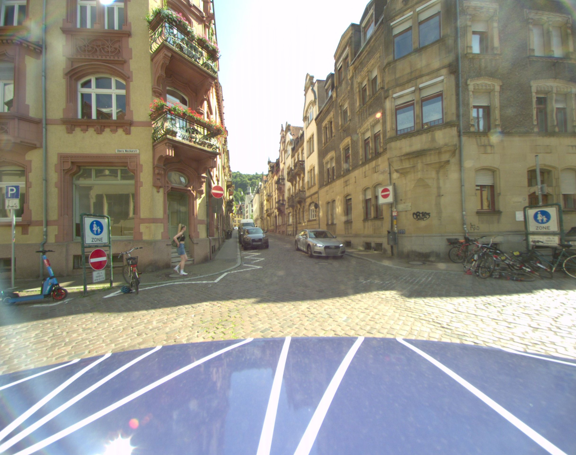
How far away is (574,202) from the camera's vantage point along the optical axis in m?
9.76

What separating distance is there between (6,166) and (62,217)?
2654 mm

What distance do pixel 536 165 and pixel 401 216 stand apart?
6.01 metres

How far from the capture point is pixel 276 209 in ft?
141

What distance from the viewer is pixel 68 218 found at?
26.4 ft

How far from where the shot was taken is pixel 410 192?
378 inches

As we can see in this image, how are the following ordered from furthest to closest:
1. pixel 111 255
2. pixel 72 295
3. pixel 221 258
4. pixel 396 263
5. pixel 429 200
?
pixel 221 258 > pixel 396 263 > pixel 429 200 > pixel 111 255 > pixel 72 295

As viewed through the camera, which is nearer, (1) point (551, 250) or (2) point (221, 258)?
(1) point (551, 250)

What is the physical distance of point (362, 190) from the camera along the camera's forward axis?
1329 centimetres

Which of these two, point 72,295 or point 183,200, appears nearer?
point 72,295

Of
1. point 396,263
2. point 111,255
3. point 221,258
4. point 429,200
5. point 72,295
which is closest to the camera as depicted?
point 72,295

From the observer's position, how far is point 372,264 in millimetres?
9777

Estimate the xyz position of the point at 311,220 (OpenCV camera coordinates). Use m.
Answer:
(2.52, -0.75, 23.34)

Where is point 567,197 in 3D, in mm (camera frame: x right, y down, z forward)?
(12702, -1336, 9744)

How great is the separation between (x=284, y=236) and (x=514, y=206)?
946 inches

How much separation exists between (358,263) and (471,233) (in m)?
4.80

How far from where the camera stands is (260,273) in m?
8.27

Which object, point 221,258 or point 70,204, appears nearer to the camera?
point 70,204

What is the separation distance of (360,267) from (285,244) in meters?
10.5

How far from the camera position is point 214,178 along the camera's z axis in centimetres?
1478

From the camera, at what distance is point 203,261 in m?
9.62

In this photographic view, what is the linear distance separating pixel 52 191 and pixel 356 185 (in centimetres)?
1440

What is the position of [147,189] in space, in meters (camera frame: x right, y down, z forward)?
(-5.27, -1.42, 8.14)
